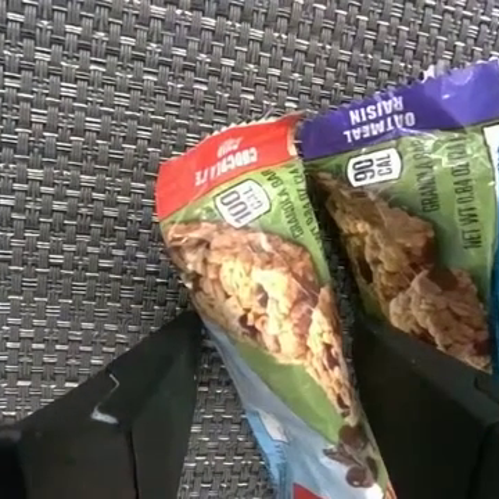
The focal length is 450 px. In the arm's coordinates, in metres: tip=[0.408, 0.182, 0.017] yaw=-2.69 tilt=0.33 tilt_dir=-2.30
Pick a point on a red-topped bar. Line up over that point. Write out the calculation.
Red-topped bar: pixel (265, 298)
Going straight down, the gripper lands at: (276, 332)
Gap right in the image ≈ -0.014 m
Gap up in the image ≈ 0.019 m
Image right, in the arm's axes = (cos(yaw), sin(yaw)) = (cos(-2.69), sin(-2.69)) = (-0.900, -0.436)
Image up, in the arm's axes = (-sin(yaw), cos(yaw)) = (0.436, -0.900)
Move = gap right × image right + gap up × image up = -0.014 × (-0.900, -0.436) + 0.019 × (0.436, -0.900) = (0.021, -0.011) m
New position = tip + move = (0.408, 0.182) + (0.021, -0.011) = (0.429, 0.171) m
Length of the move = √(0.021² + (-0.011)²) = 0.024 m
Lined up already (within 0.02 m)? 0.024 ≥ 0.02, so no
